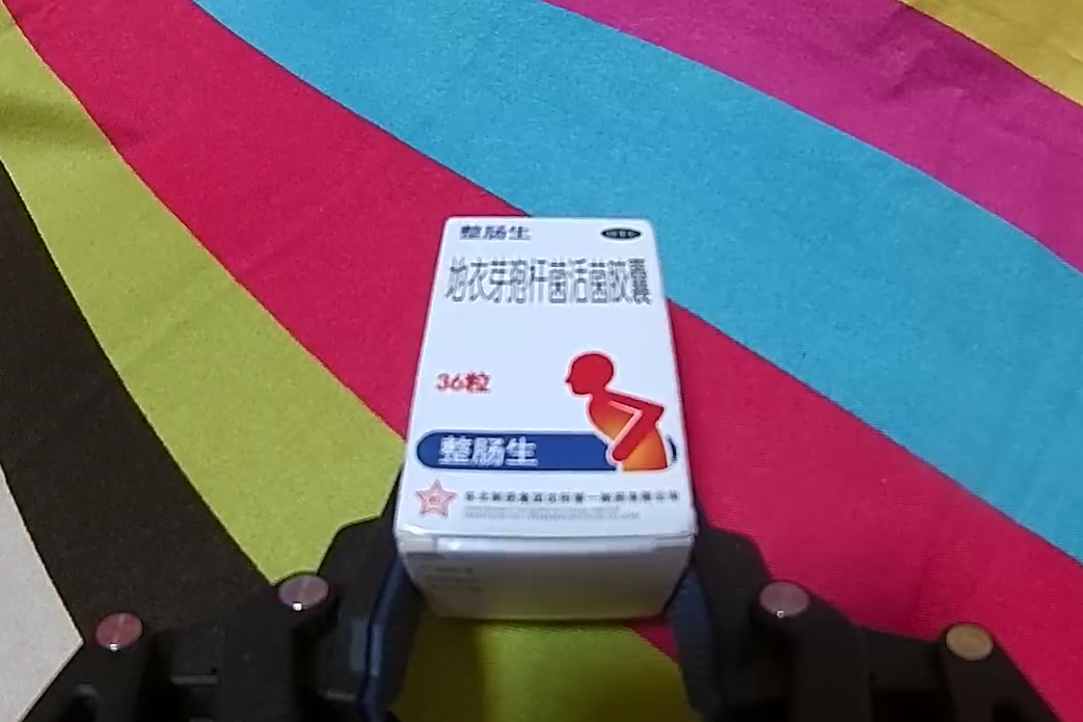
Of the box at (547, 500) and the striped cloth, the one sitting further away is the striped cloth.
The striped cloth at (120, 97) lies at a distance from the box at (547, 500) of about 10.1 in.
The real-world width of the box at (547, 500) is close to 1.7 in.
